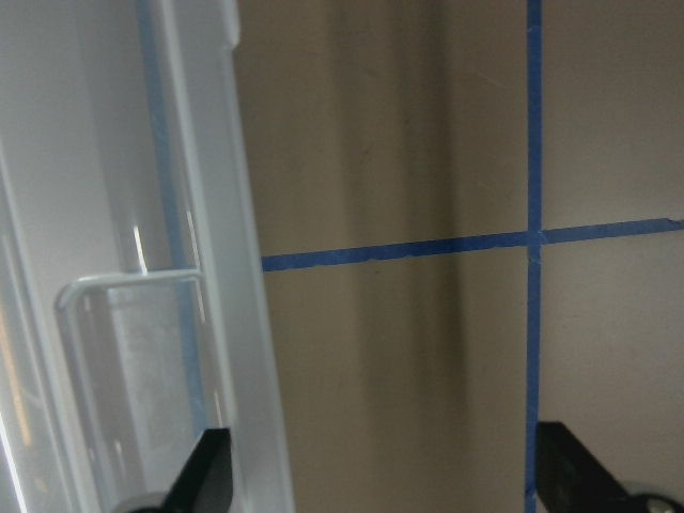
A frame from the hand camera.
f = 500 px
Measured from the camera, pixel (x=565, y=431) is 0.136 metres away.
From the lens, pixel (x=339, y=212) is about 0.320 metres away.
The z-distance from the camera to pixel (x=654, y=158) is 0.344 metres.
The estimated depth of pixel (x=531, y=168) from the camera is 0.333 metres.
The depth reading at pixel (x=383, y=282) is 0.334 metres.
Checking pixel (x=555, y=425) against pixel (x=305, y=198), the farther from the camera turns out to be pixel (x=305, y=198).
